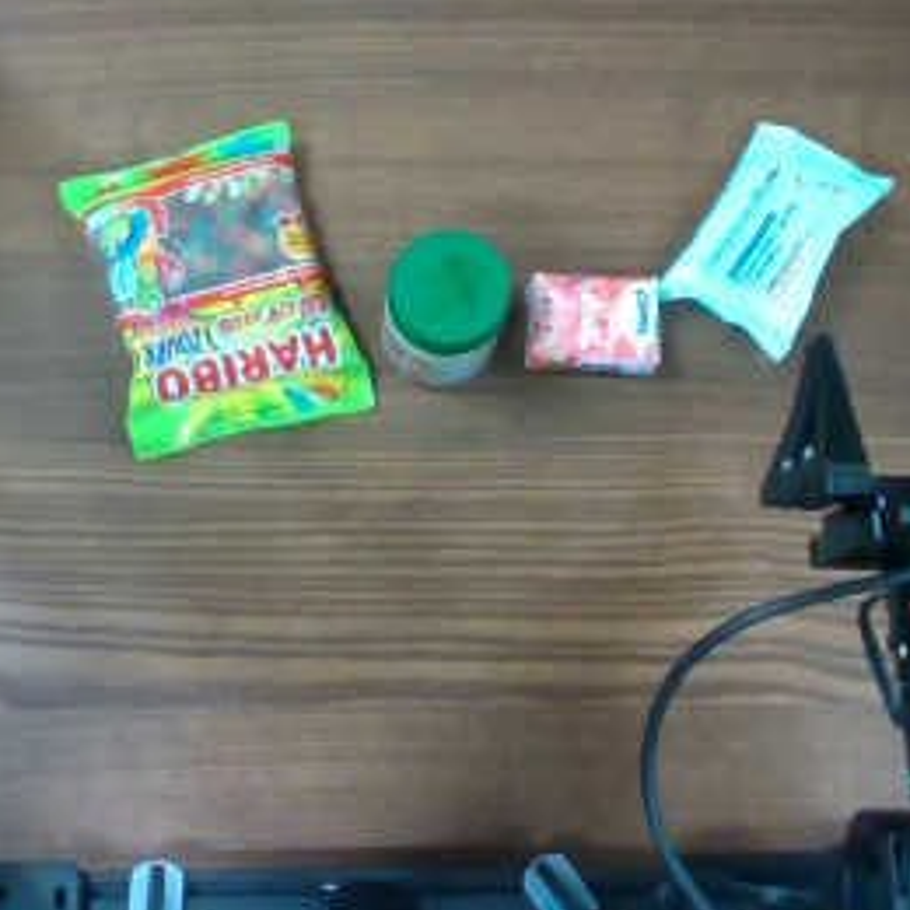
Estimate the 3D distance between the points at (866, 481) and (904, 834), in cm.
14.3
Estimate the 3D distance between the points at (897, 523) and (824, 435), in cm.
4.7
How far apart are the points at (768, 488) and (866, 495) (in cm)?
5.6
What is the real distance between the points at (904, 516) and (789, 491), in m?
0.051
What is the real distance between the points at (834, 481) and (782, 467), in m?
0.056
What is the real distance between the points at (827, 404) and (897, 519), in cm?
5.8
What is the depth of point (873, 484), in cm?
67.4
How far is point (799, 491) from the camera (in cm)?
69.4
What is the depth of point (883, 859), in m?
0.670
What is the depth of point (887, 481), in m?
0.675
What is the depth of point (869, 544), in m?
0.686
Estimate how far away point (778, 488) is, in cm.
71.5
